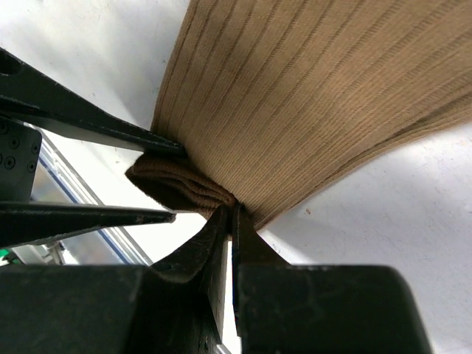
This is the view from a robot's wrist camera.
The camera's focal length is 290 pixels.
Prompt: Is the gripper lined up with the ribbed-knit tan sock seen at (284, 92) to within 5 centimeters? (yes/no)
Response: No

